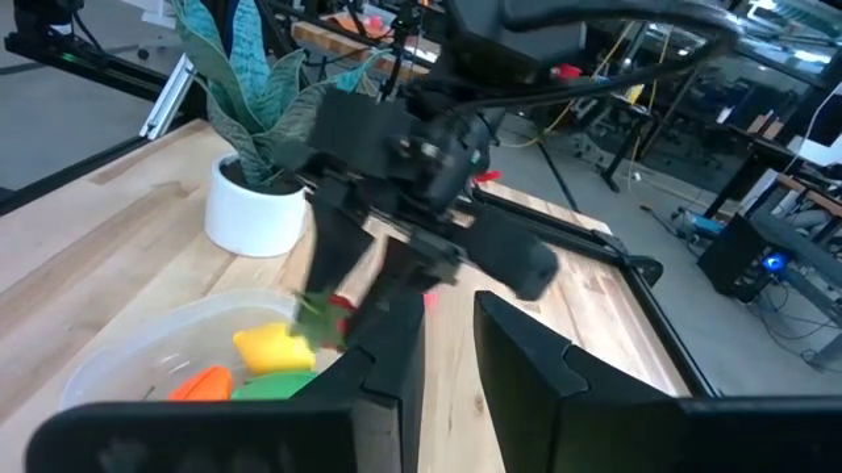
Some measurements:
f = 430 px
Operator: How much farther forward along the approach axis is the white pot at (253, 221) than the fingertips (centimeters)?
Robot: About 29.6 centimeters.
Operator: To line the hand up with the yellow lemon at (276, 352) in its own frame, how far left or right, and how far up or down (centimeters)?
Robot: It's 11.2 centimeters to the left and 13.0 centimeters down.
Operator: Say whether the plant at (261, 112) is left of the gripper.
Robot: Yes
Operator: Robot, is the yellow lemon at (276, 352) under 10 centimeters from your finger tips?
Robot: No
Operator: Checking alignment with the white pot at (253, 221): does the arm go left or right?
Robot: Left, no doubt.
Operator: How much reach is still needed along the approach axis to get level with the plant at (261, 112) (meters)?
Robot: It's 0.296 meters.
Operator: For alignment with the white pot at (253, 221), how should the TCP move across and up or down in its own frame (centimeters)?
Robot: To line the gripper up with the white pot at (253, 221) in its own frame, it should move 17.0 centimeters to the left and 7.7 centimeters down.
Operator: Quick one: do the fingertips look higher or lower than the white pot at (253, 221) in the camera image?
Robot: The fingertips are lower in the camera image.
